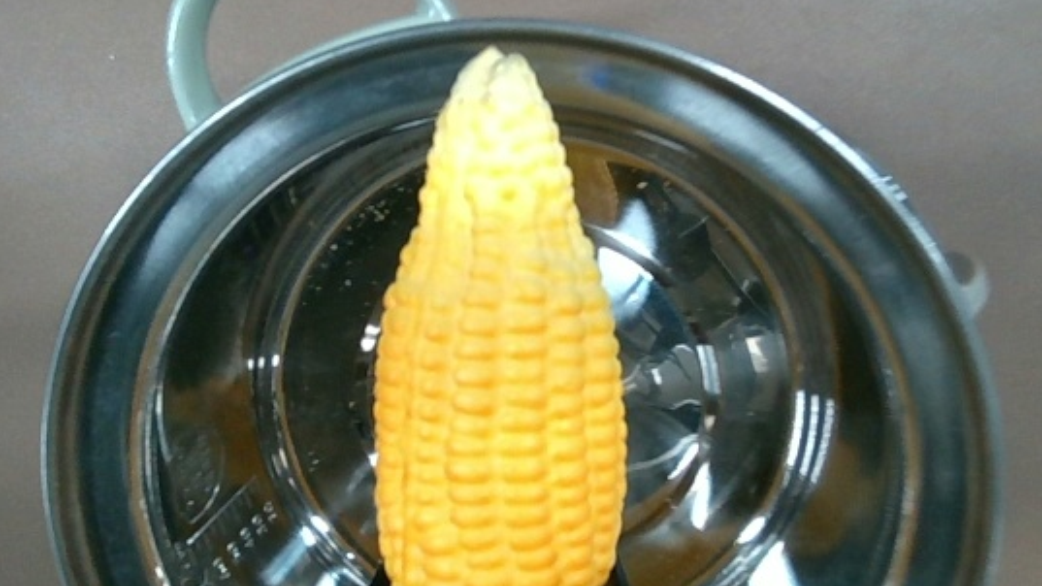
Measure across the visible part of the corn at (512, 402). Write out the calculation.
Real size ~ 4.0 cm
Opposite edges: (377, 402), (621, 402)
Size in pixels = 621 - 377 = 244 px
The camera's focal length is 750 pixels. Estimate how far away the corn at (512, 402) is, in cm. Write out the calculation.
Depth = focal length * real size / size in pixels = 750 * 4.0 / 244 = 12.3 cm
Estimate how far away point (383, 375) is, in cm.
12.4
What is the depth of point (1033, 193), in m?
0.288
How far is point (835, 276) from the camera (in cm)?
15.4
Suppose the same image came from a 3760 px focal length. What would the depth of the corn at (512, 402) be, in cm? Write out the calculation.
Depth = focal length * real size / size in pixels = 3760 * 4.0 / 244 = 61.6 cm
